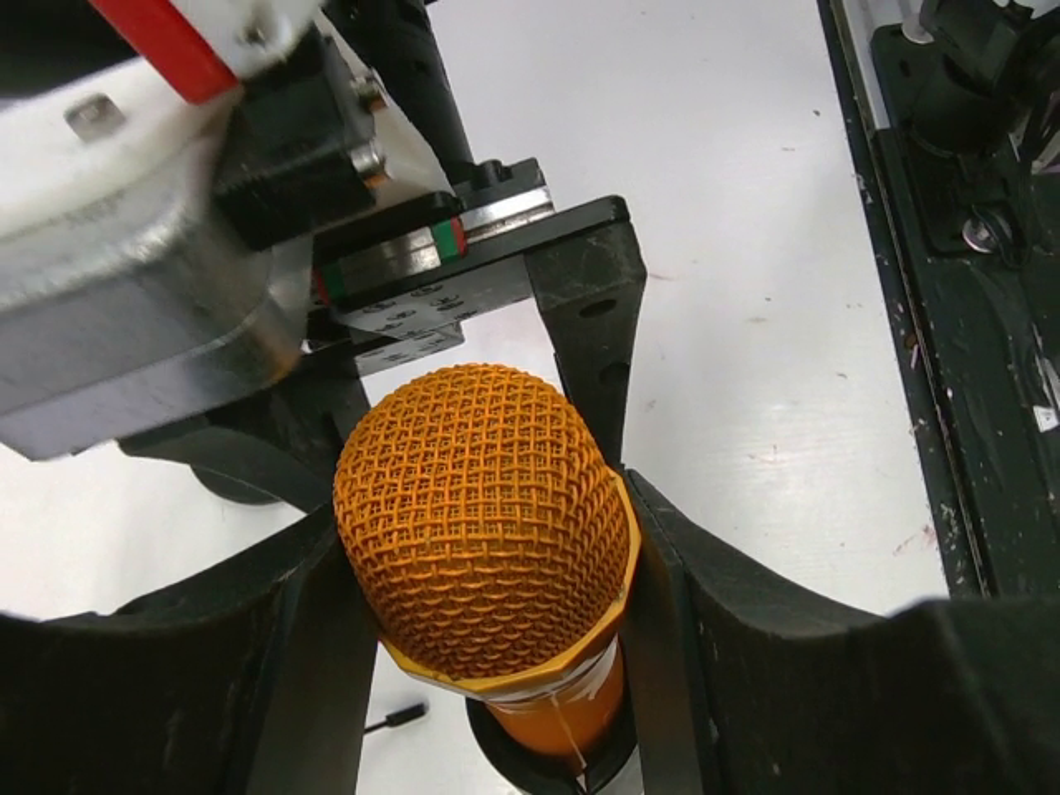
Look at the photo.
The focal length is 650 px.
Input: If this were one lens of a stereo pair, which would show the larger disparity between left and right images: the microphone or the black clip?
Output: The microphone
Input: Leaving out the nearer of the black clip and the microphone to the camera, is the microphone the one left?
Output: No
